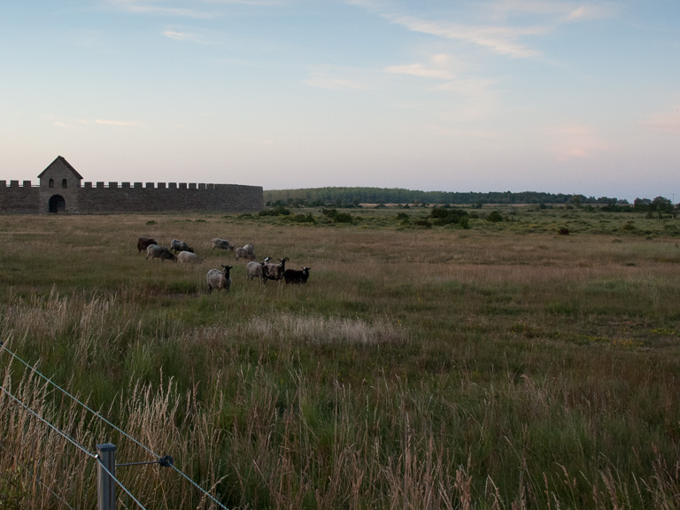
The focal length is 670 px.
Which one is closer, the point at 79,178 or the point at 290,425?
the point at 290,425

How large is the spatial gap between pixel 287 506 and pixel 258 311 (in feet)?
25.4

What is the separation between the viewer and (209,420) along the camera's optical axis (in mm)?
5192

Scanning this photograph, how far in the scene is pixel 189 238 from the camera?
2797 cm

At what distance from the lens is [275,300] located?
41.8 ft

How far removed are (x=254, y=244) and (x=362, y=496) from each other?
850 inches

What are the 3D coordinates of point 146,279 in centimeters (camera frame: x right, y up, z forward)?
(-441, -56, 1495)

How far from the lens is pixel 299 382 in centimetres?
639

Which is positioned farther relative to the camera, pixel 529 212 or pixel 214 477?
pixel 529 212

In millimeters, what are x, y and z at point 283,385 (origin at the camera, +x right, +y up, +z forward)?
(-598, -1330, 6993)

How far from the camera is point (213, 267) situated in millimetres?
18067

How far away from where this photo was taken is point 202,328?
9.84 meters

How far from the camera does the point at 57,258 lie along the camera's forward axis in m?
18.6

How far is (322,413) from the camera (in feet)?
20.2

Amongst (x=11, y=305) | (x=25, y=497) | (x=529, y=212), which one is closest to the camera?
(x=25, y=497)

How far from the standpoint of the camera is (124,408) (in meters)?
5.82

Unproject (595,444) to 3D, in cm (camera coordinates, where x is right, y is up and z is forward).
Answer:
(191, -143, 552)

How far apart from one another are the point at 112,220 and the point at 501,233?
25771mm

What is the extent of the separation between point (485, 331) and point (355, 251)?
13.3m

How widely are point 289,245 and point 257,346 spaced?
58.6 ft

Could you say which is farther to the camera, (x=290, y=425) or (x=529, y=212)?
(x=529, y=212)

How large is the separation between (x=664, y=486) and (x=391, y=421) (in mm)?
2024

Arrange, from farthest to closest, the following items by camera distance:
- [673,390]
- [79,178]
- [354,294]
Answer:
[79,178] > [354,294] > [673,390]
